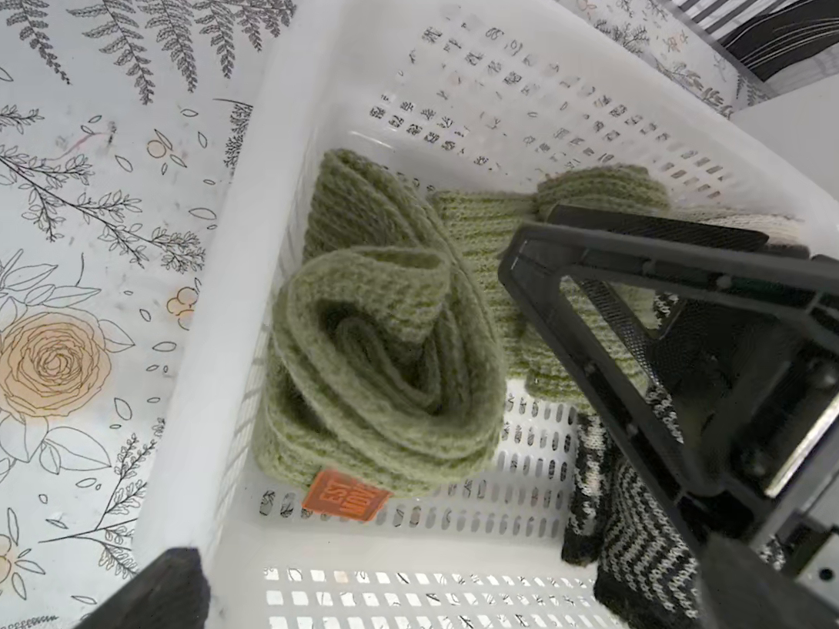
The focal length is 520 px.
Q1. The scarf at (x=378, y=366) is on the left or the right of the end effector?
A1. left

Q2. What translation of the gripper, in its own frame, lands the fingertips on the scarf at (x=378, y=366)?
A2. left by 2.3 cm / down by 2.2 cm / forward by 8.6 cm

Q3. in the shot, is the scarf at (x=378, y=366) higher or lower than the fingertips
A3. higher

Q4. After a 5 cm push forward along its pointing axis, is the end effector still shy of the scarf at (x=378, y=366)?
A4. yes

